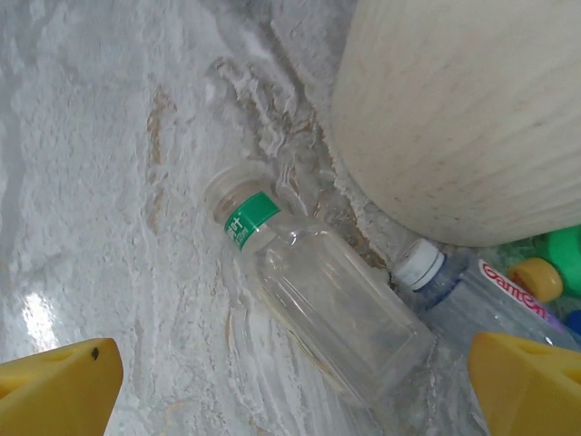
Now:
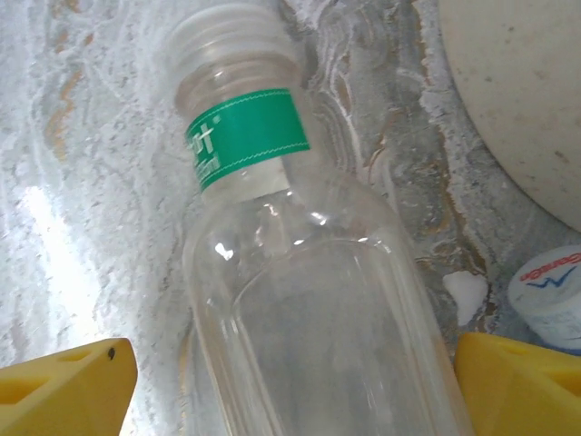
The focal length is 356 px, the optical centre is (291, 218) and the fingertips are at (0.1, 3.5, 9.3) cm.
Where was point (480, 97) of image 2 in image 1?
[360, 179]
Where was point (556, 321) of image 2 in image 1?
[409, 272]
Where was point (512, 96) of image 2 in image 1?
[370, 176]
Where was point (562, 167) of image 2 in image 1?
[400, 204]
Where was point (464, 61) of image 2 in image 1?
[350, 163]
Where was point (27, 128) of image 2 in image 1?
[138, 220]
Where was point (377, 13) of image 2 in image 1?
[305, 146]
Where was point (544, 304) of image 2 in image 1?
[403, 266]
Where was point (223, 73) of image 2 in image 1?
[232, 196]
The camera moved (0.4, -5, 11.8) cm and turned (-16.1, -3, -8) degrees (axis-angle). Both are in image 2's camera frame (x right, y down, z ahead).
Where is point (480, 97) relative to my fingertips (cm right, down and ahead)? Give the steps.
Same point in image 1: (360, 179)
Lens distortion: small
Corrected for the turn = (360, 179) rotated by (16.1, 3, 8) degrees = (398, 83)
Shift in x = 398 - 480 = -82 px
Pixels from centre = 398 - 291 = 107 px
Depth = (focal length * move right - pixels from centre * move ahead) / shift = (356 * 0.4 - 107 * 11.8) / (-82) = (142.4 - 1262.6) / (-82) = -1120.2 / (-82) = 13.7 cm
Right of the camera = (x - centre x) * depth / focal length = (480 - 291) * 13.7 / 356 = 7.3 cm
Down from the camera = (y - centre y) * depth / focal length = (97 - 218) * 13.7 / 356 = -4.7 cm
Offset = (right, down, depth) - fingertips = (7.3, -4.7, 13.7) - (0.1, 3.5, 9.3) = (7.2, -8.2, 4.4) cm
Between the fingers? no
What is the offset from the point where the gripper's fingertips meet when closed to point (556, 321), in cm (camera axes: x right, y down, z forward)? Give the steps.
Same point in image 1: (409, 272)
Lens distortion: small
Corrected for the turn = (409, 272) rotated by (16.1, 3, 8) degrees = (427, 189)
Shift in y = 189 - 321 = -132 px
Pixels from centre = 189 - 218 = -29 px
Depth = (focal length * move down - pixels from centre * move ahead) / shift = (356 * (-5) - (-29) * 11.8) / (-132) = (-1780 - (-342.2)) / (-132) = -1437.8 / (-132) = 10.9 cm
Right of the camera = (x - centre x) * depth / focal length = (556 - 291) * 10.9 / 356 = 8.1 cm
Down from the camera = (y - centre y) * depth / focal length = (321 - 218) * 10.9 / 356 = 3.2 cm
Offset = (right, down, depth) - fingertips = (8.1, 3.2, 10.9) - (0.1, 3.5, 9.3) = (8.0, -0.3, 1.6) cm
Between the fingers? no
